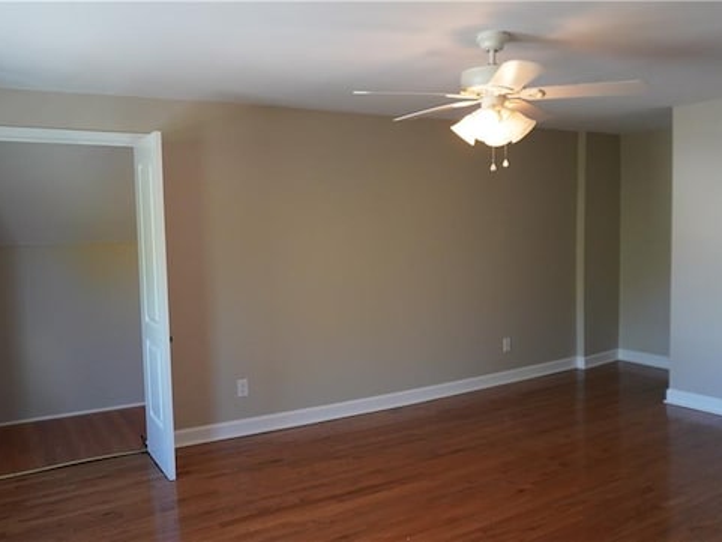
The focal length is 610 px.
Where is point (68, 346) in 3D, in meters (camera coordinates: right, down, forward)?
(-2.35, 0.60, 4.87)

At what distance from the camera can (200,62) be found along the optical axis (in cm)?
311

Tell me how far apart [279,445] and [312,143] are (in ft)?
7.15

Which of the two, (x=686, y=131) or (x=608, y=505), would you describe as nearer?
(x=608, y=505)

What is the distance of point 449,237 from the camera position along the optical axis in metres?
5.25

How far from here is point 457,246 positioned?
5.30 meters

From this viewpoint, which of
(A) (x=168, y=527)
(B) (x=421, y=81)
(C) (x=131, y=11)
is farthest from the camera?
(B) (x=421, y=81)

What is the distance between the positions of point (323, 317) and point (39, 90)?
2.40m

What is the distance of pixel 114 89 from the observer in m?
3.67

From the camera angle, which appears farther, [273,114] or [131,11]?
[273,114]

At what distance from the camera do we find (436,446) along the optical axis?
162 inches

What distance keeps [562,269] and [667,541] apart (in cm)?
348

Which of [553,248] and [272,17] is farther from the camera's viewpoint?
[553,248]

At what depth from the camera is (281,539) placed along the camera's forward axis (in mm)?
2914

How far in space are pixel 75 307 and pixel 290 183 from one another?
2.06 m

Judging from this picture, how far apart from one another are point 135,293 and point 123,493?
2.09 meters

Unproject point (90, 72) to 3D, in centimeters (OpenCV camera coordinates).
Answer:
(-146, -107, 326)

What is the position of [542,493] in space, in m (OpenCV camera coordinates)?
(1.00, 1.23, 3.37)

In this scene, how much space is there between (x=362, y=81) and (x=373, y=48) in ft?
2.30

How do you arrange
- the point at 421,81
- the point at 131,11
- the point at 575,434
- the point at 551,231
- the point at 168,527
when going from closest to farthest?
the point at 131,11, the point at 168,527, the point at 421,81, the point at 575,434, the point at 551,231

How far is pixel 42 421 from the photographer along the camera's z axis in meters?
4.74

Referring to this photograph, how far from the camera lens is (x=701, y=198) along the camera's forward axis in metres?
4.66

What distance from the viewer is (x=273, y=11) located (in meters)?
2.38
